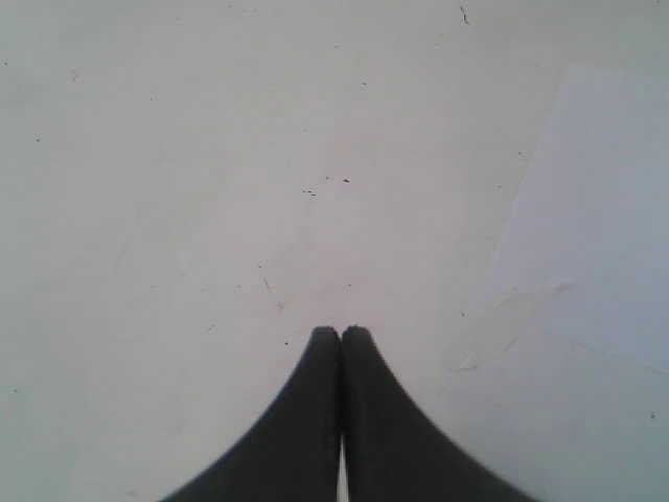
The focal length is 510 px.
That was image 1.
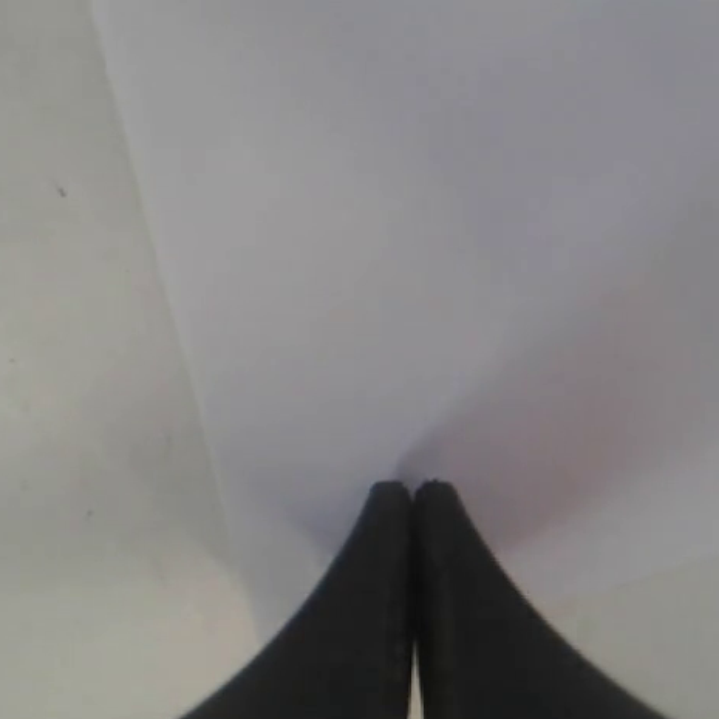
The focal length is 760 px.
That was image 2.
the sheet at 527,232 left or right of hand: Right
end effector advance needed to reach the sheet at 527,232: 2 centimetres
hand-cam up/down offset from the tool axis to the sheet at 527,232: Up 4 centimetres
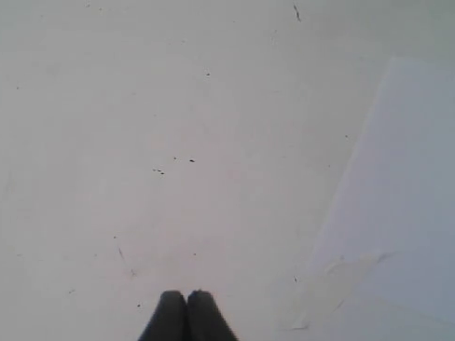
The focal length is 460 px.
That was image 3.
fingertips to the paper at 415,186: 22 centimetres
